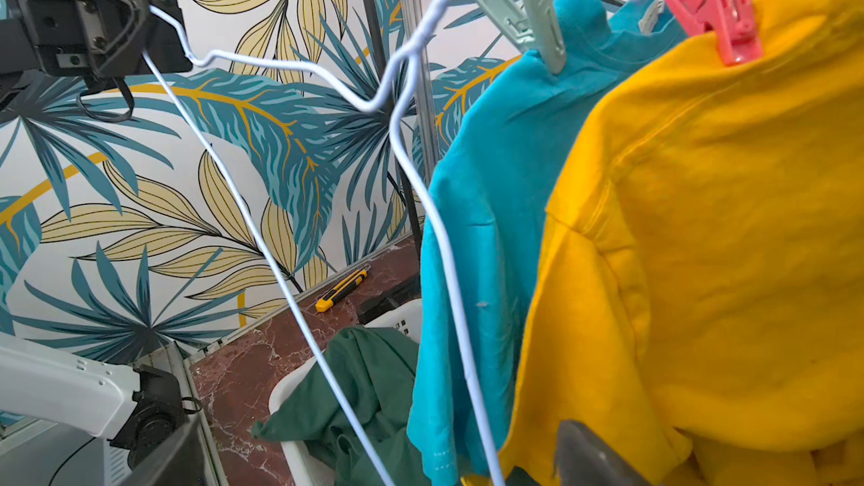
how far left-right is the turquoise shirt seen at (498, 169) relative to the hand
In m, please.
right 0.060 meters
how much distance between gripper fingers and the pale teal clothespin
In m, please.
0.188 meters
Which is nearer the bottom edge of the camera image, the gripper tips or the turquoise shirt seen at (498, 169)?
the gripper tips
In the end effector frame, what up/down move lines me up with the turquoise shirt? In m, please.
up 0.025 meters
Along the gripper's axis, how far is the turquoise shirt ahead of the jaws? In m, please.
0.123 meters
